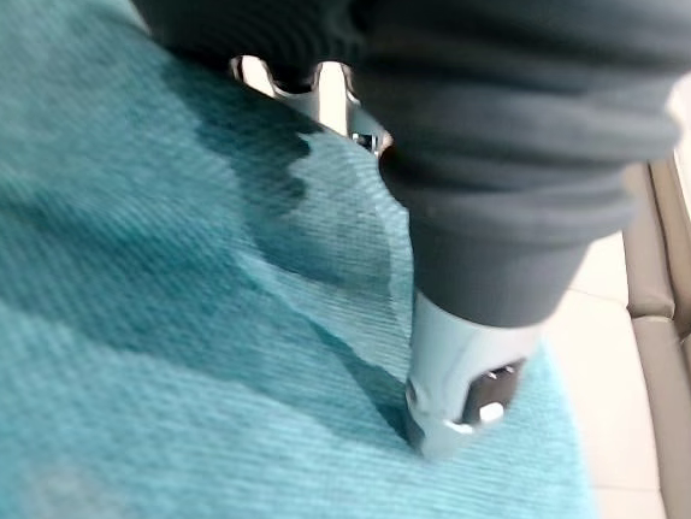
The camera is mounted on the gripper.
closest to lens, the blue cushion located at (153, 365) or point (383, 258): the blue cushion located at (153, 365)
point (435, 446) camera range: 90 mm
foreground pick, point (118, 3) vs point (123, 390): point (123, 390)
camera-to-point (458, 499) distance: 94 mm
